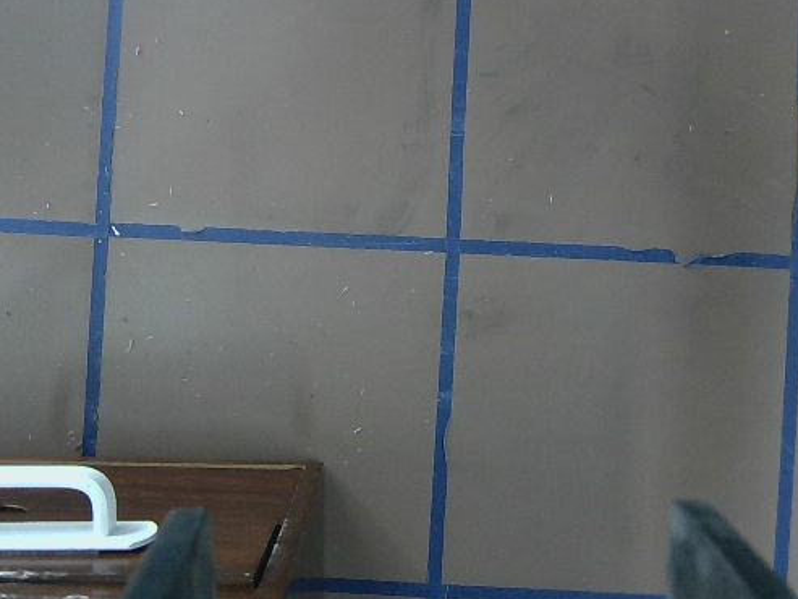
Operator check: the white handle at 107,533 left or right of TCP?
left
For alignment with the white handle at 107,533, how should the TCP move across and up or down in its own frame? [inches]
6.1 inches to the left and 4.4 inches down
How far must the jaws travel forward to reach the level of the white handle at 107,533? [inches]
8.5 inches
